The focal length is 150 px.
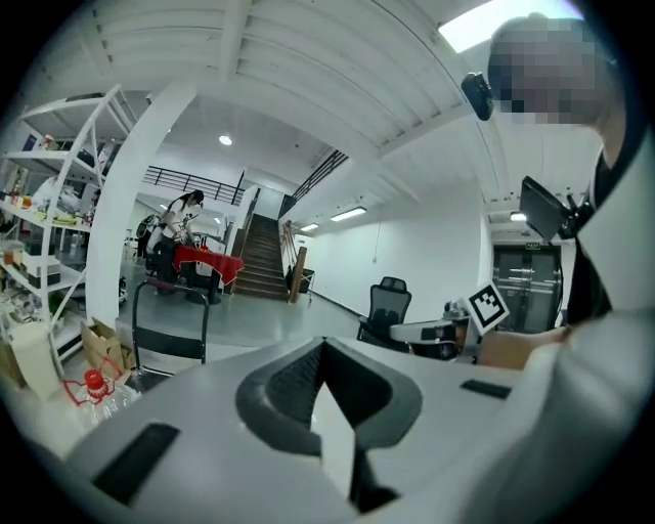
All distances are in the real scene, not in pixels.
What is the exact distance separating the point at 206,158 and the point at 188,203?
19.936 feet

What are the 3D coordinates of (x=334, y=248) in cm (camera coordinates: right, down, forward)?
(28.1, -44.3, 459.9)

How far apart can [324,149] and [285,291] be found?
5.58 m

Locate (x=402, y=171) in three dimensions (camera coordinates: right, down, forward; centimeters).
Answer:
(120.4, -141.7, 203.6)

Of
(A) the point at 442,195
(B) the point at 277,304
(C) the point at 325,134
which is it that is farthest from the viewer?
(B) the point at 277,304

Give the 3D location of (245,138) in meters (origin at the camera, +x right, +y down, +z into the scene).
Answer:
(-3.301, -5.169, 4.962)

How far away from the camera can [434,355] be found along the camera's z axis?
20.6 cm

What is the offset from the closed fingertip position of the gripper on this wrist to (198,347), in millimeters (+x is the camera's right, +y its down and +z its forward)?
(-801, 478, 624)

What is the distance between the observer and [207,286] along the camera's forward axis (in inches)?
103.16

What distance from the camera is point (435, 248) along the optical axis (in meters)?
2.10

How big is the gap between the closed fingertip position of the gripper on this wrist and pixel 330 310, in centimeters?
342.0

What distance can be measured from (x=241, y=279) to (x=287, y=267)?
5.148 feet

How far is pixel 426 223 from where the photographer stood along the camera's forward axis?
229.1 centimetres

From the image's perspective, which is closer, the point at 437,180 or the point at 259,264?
the point at 437,180

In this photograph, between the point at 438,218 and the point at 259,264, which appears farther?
the point at 259,264

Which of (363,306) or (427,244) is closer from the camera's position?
(427,244)

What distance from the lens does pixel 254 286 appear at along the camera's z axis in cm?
326.7

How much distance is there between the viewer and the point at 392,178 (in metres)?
2.02

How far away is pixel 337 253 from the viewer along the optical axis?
4.42 m

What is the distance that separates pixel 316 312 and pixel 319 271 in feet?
7.29

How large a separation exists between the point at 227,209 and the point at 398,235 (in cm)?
656.5

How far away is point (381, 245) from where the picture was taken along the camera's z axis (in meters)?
3.11

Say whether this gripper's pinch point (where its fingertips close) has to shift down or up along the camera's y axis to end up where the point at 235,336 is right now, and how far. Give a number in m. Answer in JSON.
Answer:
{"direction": "down", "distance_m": 0.694}

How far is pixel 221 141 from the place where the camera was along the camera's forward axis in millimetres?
4880

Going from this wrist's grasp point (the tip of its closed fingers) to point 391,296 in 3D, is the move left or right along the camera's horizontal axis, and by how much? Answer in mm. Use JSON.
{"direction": "right", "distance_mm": 802}

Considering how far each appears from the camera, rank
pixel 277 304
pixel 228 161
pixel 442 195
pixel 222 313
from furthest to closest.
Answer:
pixel 228 161
pixel 277 304
pixel 442 195
pixel 222 313

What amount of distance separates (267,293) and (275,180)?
7.00m
